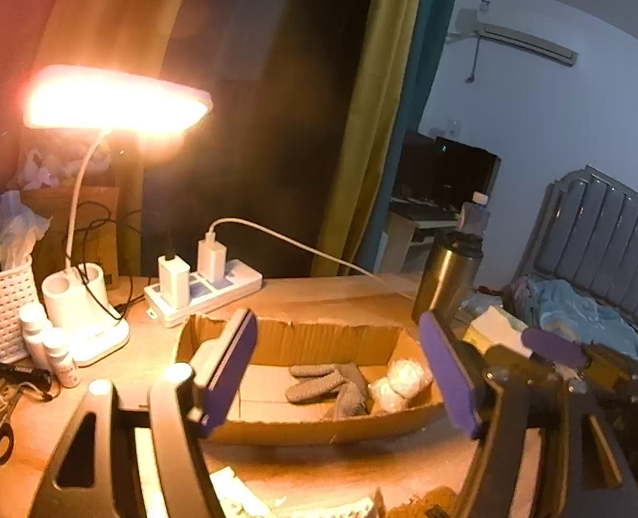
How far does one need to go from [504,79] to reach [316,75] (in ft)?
5.330

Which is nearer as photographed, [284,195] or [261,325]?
[261,325]

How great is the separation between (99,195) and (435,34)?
1.751 metres

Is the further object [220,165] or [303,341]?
[220,165]

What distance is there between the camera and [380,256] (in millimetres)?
1337

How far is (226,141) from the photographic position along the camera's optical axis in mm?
744

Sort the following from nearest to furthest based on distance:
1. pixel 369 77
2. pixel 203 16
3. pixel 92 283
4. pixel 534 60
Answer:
pixel 92 283, pixel 203 16, pixel 369 77, pixel 534 60

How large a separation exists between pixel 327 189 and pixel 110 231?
79.9 cm

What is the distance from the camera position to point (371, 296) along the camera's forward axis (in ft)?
1.813

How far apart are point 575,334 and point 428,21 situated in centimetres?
180.6

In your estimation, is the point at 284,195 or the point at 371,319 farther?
the point at 284,195

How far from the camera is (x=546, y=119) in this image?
1.415 metres

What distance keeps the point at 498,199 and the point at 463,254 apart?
176.9 cm

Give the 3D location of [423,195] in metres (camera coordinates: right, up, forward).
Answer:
(0.650, 0.396, 1.726)

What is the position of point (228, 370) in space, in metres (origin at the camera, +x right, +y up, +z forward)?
(-0.030, -0.037, 0.088)

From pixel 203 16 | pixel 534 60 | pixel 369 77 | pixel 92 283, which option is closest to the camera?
pixel 92 283

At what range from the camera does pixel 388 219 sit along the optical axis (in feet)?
4.163

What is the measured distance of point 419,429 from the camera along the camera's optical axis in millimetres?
281

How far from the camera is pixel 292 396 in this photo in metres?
0.295

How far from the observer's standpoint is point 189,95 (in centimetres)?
18.4

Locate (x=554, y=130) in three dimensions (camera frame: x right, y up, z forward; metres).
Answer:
(1.636, 0.872, 1.401)

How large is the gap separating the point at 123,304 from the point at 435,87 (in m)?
2.300

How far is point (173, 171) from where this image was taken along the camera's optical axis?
2.155 feet
